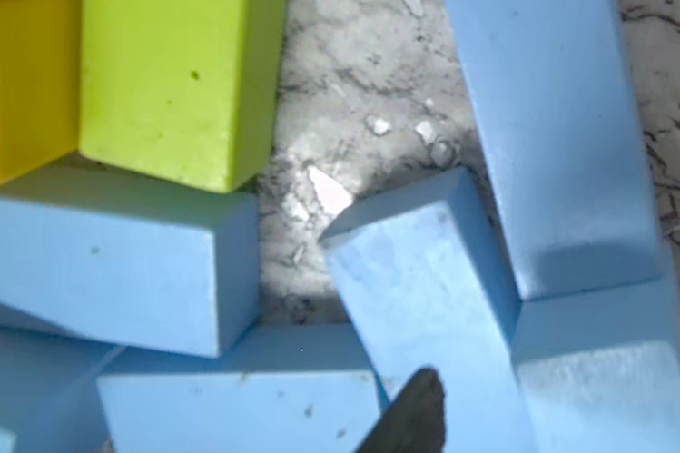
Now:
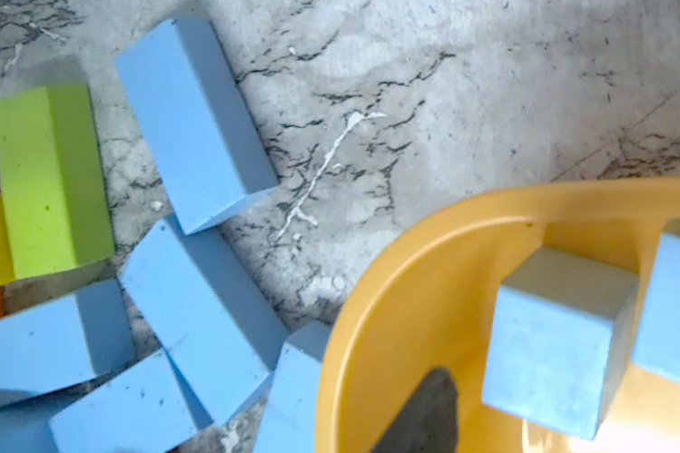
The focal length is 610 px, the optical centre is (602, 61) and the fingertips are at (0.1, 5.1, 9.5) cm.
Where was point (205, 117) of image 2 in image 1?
[608, 89]
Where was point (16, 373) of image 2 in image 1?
[46, 295]
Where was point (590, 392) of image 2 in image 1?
out of view
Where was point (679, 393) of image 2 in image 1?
out of view
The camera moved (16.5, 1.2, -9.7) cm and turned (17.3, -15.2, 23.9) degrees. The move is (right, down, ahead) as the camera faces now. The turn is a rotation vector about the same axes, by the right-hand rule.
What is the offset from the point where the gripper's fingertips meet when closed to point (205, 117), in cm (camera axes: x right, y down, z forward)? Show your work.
In image 1: (608, 89)
Lens distortion: small
Corrected for the turn = (608, 89) rotated by (-17.3, 15.2, -23.9) degrees = (829, 241)
Parallax in x = 829 - 205 = 624 px
Pixels from centre = 829 - 602 = 227 px
Depth = (focal length * move right - pixels from centre * move ahead) / parallax = (610 * 16.5 - 227 * (-9.7)) / 624 = (10065 - (-2201.9)) / 624 = 12266.9 / 624 = 19.7 cm
Right of the camera = (x - centre x) * depth / focal length = (205 - 602) * 19.7 / 610 = -12.8 cm
Down from the camera = (y - centre y) * depth / focal length = (117 - 61) * 19.7 / 610 = 1.8 cm
Offset = (right, down, depth) - fingertips = (-12.8, 1.8, 19.7) - (0.1, 5.1, 9.5) = (-12.9, -3.3, 10.2) cm
Would the fingertips close on that exact spot? no
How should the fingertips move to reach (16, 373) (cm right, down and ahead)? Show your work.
In image 1: (46, 295)
Lens distortion: small
Corrected for the turn = (46, 295) rotated by (-17.3, 15.2, -23.9) degrees = (377, 669)
Parallax in x = 377 - 16 = 361 px
Pixels from centre = 377 - 602 = -225 px
Depth = (focal length * move right - pixels from centre * move ahead) / parallax = (610 * 16.5 - (-225) * (-9.7)) / 361 = (10065 - 2182.5) / 361 = 7882.5 / 361 = 21.8 cm
Right of the camera: about -21.0 cm
Down from the camera: about 10.5 cm
Offset = (right, down, depth) - fingertips = (-21.0, 10.5, 21.8) - (0.1, 5.1, 9.5) = (-21.1, 5.4, 12.3) cm
Would the fingertips close on that exact spot? no
